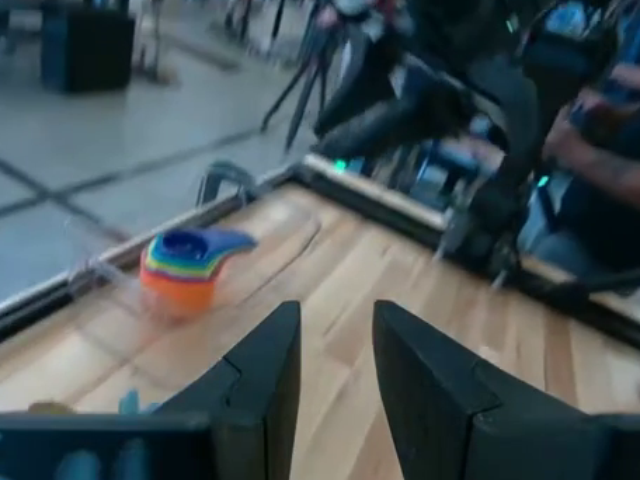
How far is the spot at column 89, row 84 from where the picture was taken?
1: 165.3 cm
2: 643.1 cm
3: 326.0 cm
3
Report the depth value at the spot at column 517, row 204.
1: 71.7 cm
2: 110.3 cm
1
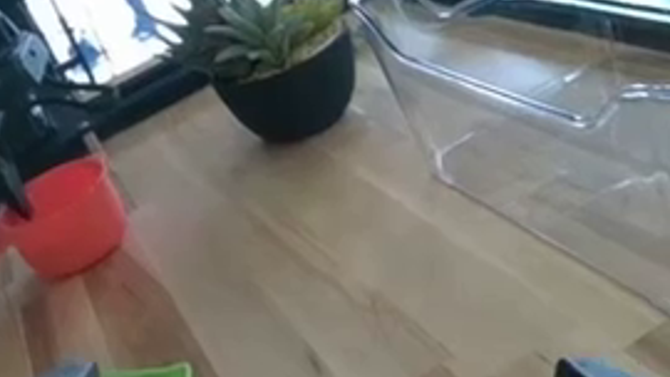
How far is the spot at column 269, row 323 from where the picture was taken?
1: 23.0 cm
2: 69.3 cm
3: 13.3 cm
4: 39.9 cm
4
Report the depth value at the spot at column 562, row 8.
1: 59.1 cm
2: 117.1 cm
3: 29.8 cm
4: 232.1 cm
1
